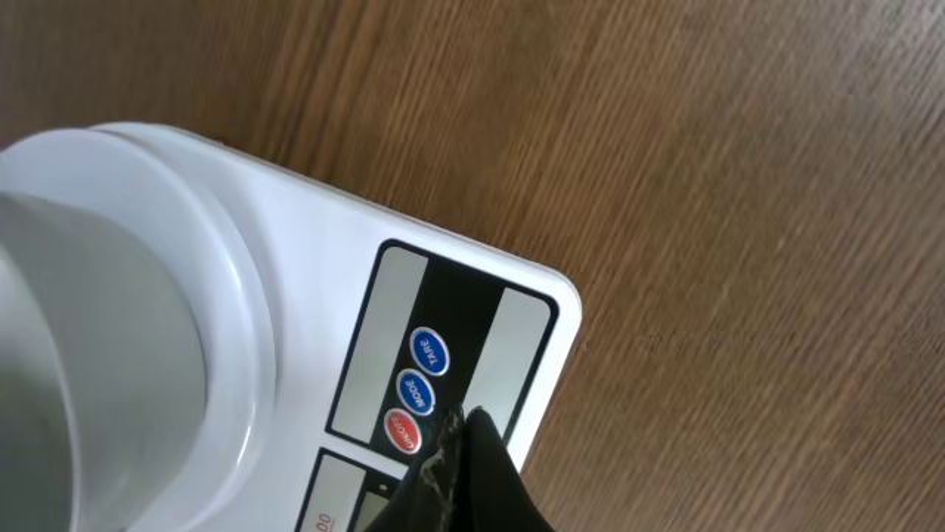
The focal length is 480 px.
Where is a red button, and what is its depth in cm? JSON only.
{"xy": [402, 430], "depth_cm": 15.2}
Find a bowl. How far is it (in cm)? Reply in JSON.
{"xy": [133, 296], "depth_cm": 12.5}
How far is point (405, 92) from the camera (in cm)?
16.0
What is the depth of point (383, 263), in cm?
14.5
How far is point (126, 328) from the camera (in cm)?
11.8
